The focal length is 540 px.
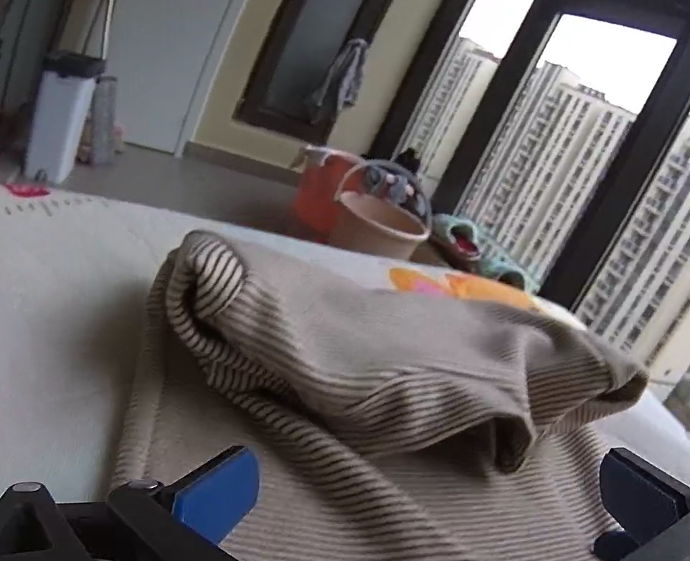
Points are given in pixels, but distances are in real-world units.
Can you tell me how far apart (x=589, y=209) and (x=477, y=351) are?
3.616 feet

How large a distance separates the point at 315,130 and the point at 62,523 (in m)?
2.446

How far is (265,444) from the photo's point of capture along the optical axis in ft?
0.810

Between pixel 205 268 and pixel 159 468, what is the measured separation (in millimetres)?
85

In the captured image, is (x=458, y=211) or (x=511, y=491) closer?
(x=511, y=491)

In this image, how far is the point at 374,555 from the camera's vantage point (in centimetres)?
20.4

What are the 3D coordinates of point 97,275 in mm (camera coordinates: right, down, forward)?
(-156, -5, 314)

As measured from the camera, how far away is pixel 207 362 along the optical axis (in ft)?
0.871

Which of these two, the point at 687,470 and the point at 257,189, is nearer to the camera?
the point at 687,470

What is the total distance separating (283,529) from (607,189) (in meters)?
1.249

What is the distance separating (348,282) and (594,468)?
20.2 cm

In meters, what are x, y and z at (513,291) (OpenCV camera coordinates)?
(0.179, 0.011, 0.556)

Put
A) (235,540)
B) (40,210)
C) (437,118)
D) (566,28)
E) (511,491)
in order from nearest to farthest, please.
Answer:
(235,540) → (511,491) → (40,210) → (566,28) → (437,118)

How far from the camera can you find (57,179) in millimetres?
1611

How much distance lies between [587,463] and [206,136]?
2260 mm

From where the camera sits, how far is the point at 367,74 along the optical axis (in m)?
2.341

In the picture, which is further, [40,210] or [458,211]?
[458,211]

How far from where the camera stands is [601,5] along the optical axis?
1.364 meters

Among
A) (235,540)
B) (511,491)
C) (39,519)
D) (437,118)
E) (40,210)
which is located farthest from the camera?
(437,118)

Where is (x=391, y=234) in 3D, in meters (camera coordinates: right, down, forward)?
(0.133, -0.133, 1.568)

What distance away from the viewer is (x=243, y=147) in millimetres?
2363

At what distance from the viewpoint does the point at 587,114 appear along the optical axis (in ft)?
4.680

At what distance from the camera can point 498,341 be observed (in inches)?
12.77
